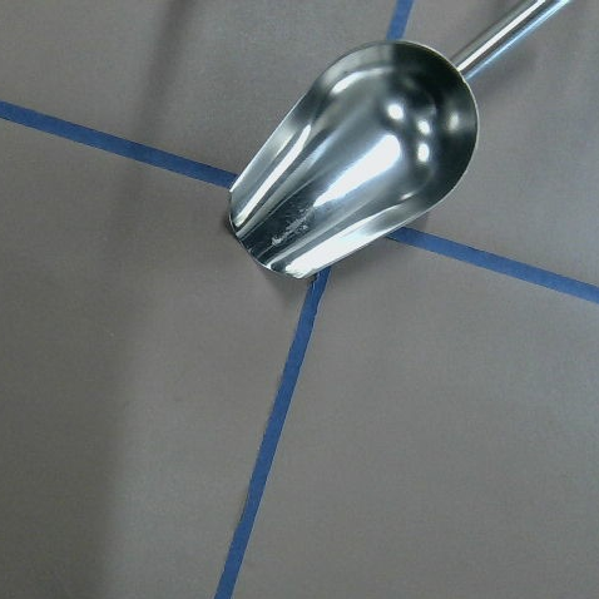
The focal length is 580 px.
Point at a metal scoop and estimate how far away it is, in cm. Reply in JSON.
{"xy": [377, 143], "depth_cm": 33.1}
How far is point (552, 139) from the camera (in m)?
0.364
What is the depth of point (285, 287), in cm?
35.8
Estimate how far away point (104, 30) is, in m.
0.346
